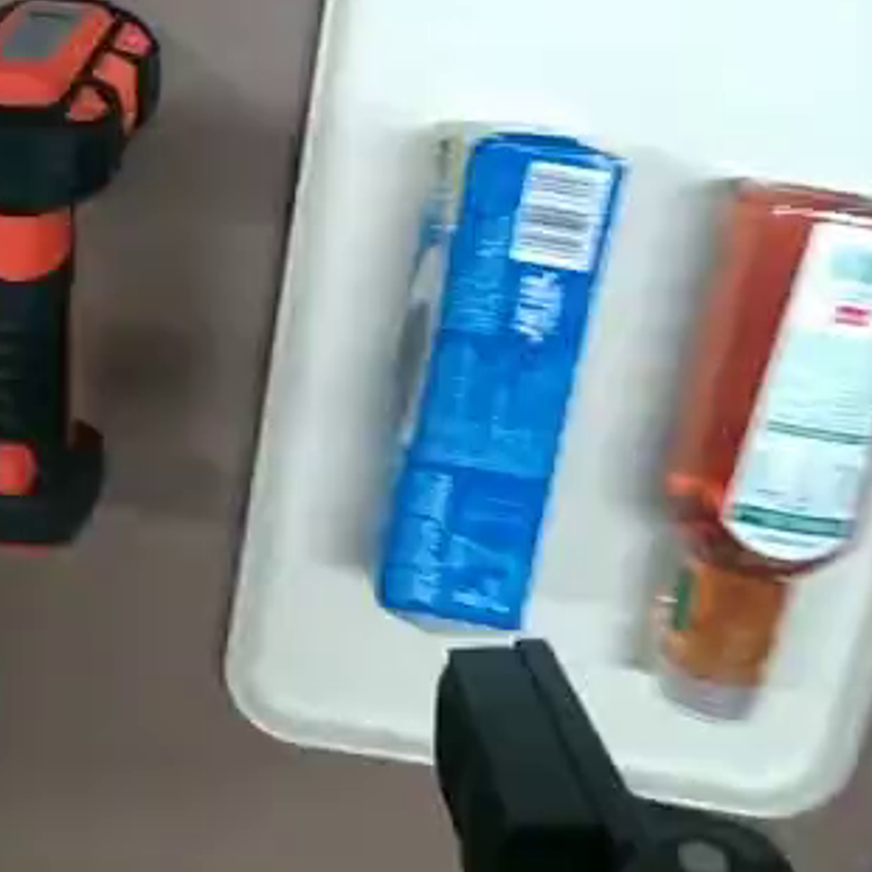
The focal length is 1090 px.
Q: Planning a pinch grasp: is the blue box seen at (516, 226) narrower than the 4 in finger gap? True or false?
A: True.
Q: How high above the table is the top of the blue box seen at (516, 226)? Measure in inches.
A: 2.3 in.
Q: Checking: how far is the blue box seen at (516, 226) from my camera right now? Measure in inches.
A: 14.3 in.
